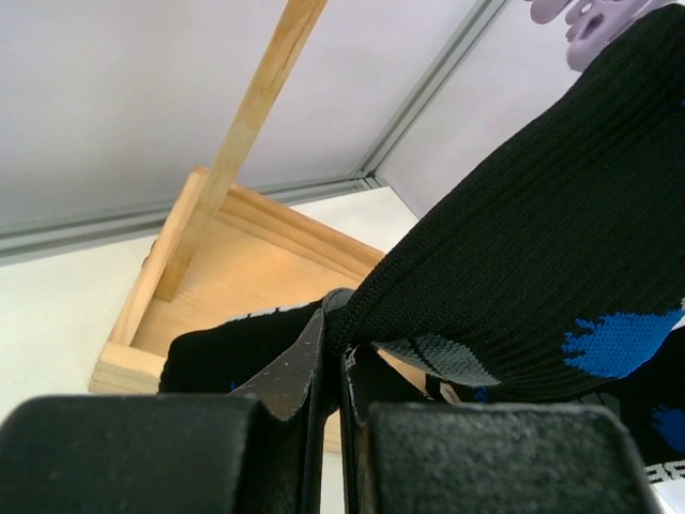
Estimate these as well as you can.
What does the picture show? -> A dark gripper pinches a black knitted fabric item with blue and grey patches, in front of a wooden tray-like frame on a white surface.
From the camera, how far is the spot at (535, 236)? -> 11.6 cm.
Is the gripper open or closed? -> The gripper is closed.
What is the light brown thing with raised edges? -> It is a shallow wooden tray or frame.
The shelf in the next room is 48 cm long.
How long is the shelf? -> The shelf is 48 cm long.
